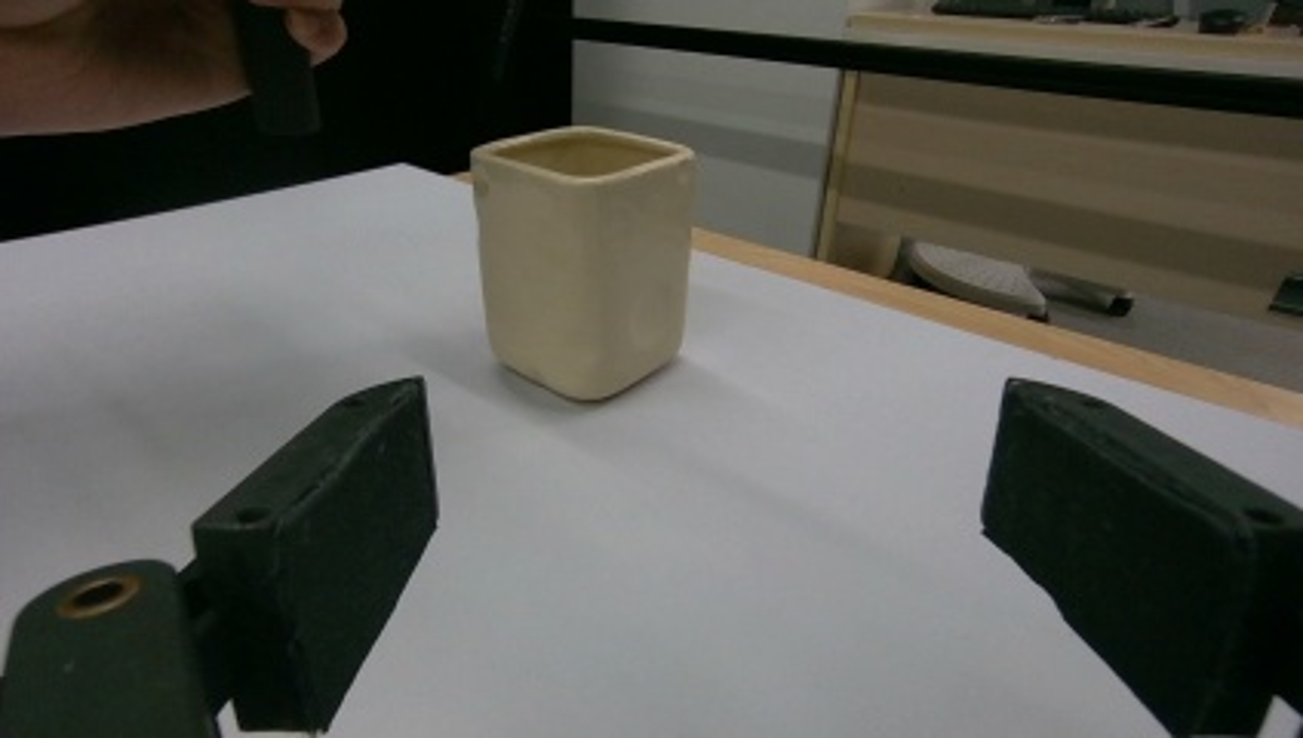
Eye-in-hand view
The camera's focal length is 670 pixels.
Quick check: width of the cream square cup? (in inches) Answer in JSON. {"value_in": 3.7}
